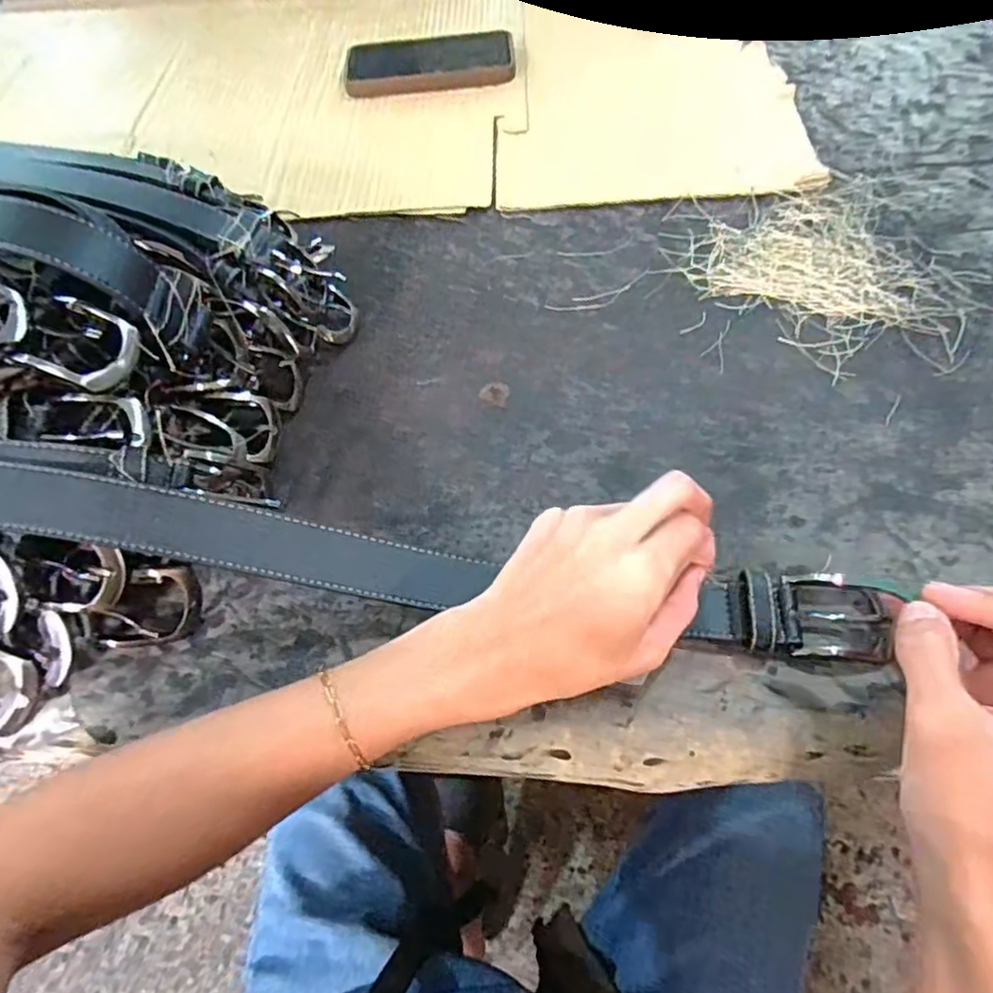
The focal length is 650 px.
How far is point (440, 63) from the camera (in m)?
0.642
